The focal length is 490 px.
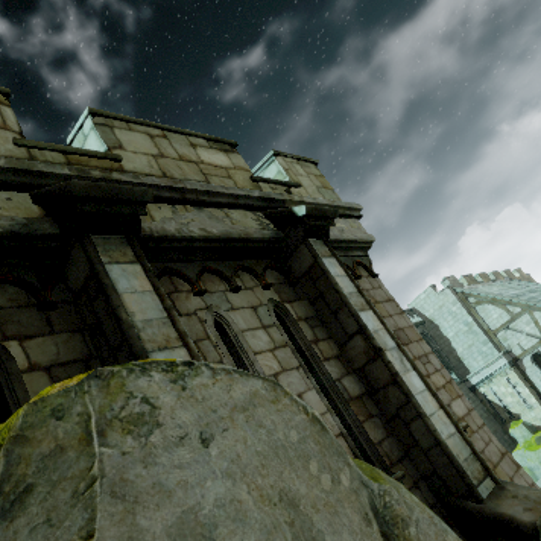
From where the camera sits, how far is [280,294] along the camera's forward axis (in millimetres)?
6304

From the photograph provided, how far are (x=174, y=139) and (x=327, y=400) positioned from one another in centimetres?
409

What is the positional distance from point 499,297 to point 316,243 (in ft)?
101

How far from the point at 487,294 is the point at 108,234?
112 feet

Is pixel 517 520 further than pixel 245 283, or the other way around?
pixel 245 283

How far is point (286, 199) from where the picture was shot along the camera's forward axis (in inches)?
289

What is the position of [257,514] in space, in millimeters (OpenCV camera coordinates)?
(-50, 1061, 2066)

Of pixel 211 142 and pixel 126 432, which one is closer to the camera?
pixel 126 432

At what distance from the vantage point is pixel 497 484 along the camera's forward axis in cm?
538

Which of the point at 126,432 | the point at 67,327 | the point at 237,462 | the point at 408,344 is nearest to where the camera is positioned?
the point at 126,432

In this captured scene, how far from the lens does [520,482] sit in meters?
6.45

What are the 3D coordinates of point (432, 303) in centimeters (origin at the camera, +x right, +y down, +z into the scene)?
(1257, 257, 3639)

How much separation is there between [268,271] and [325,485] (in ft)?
13.9

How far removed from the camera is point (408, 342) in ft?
24.1

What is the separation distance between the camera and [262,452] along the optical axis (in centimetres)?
230

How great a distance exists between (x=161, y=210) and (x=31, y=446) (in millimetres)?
3978

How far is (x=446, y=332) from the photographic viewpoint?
1406 inches

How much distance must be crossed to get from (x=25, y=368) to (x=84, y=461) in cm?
222

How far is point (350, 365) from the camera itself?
612 centimetres

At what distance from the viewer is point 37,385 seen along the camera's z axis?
3.79 metres

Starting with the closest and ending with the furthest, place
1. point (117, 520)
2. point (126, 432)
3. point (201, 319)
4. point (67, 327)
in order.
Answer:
point (117, 520) < point (126, 432) < point (67, 327) < point (201, 319)

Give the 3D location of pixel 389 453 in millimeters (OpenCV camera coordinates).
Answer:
(1394, 2131, 5420)

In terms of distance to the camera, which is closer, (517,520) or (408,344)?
(517,520)
